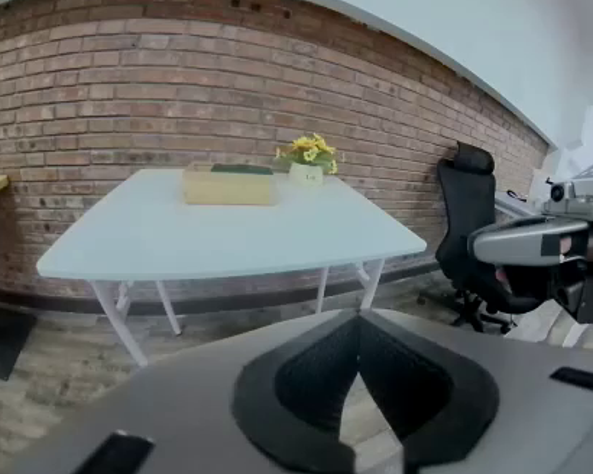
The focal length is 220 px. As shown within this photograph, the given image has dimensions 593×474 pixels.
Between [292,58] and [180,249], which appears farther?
[292,58]

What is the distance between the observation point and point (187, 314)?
1.153 metres

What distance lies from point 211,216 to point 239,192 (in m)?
0.091

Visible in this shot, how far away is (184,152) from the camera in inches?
30.77

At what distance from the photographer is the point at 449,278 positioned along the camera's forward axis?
1.018 meters

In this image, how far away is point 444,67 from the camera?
2.488ft

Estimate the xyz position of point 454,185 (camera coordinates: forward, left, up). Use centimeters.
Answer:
(97.6, -87.0, 27.3)

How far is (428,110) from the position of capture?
0.880 metres

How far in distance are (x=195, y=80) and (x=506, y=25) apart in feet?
5.524

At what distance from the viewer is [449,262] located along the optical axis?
99.6 cm

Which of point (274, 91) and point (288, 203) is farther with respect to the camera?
point (274, 91)

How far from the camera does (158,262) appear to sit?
1.175 feet

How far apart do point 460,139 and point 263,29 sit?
1245 mm

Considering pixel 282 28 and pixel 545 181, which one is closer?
pixel 282 28

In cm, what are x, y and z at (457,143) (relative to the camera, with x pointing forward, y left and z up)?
(93.0, -89.1, 52.1)

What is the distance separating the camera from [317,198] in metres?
0.675

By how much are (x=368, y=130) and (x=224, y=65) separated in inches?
25.71

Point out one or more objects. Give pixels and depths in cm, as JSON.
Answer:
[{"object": "holder", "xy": [229, 185], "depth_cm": 53.9}]
